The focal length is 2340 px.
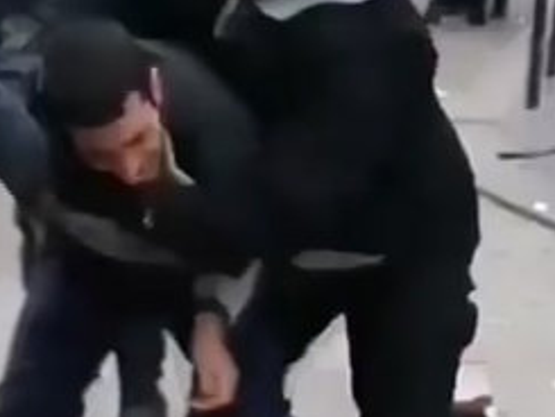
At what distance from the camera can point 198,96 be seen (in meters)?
3.72

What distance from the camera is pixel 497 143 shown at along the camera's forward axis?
33.2ft

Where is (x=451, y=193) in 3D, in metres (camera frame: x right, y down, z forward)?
(0.29, -0.02, 3.92)

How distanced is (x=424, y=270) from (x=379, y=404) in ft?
0.83

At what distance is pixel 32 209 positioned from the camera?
3886 millimetres

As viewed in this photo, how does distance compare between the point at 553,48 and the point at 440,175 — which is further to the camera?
the point at 553,48

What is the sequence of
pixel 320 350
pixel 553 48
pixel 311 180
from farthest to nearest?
pixel 553 48 > pixel 320 350 > pixel 311 180

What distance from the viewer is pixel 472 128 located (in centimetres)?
1054

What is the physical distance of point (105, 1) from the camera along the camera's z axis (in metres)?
3.96

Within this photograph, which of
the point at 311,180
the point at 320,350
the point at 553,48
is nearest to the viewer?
the point at 311,180

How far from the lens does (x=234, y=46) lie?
12.4ft

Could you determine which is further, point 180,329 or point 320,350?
point 320,350

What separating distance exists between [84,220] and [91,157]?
208 mm

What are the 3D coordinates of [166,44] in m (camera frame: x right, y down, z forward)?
(-0.18, -0.27, 3.86)

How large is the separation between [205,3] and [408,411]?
77 centimetres

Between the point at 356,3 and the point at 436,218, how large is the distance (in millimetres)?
439

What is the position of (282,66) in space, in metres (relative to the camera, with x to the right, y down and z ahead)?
(0.01, -0.22, 3.70)

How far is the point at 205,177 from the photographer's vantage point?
367 cm

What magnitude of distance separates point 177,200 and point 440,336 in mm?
573

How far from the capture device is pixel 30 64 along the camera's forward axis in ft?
15.1

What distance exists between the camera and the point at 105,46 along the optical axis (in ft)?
11.7

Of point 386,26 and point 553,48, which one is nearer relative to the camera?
point 386,26

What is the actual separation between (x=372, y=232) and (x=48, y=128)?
568mm
